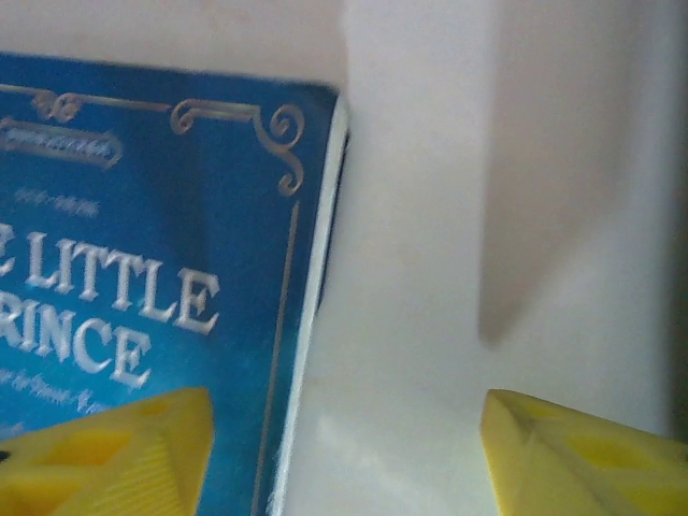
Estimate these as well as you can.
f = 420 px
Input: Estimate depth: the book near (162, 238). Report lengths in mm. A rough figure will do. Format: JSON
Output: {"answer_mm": 98}
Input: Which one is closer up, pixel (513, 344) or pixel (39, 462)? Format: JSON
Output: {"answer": "pixel (39, 462)"}
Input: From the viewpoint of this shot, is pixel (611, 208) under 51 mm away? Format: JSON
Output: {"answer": false}
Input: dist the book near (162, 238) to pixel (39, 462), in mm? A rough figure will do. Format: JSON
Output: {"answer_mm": 50}
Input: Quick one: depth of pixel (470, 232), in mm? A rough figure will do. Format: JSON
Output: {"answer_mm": 95}
